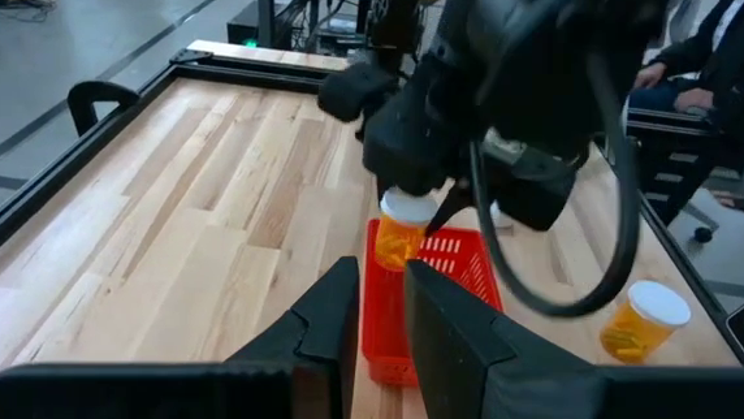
the white cap at (658, 302) relative to gripper: Right: 25.1 cm, down: 13.9 cm, forward: 20.7 cm
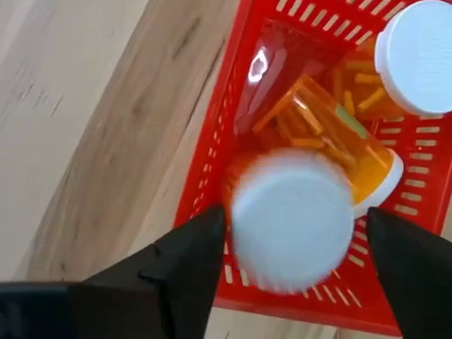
the white cap at (427, 45) relative to gripper: Right: 5.1 cm, up: 5.9 cm, forward: 3.5 cm
